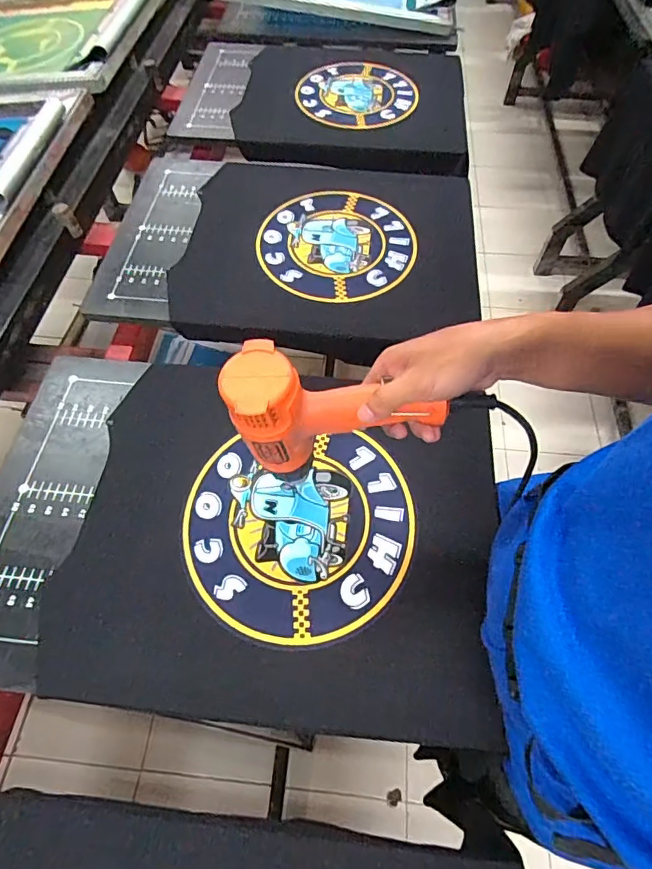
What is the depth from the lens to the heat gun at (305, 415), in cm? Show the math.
Edge pixels: (234, 353), (442, 425)
Physical span parallel to the image plane ≈ 19.9 cm
Span in the image = √((442 - 234)² + (425 - 353)²) = 220 px
Focal length ≈ 490 px
Distance from the camera = focal length · physical span / span in the image = 490 · 19.9 / 220 = 44.3 cm
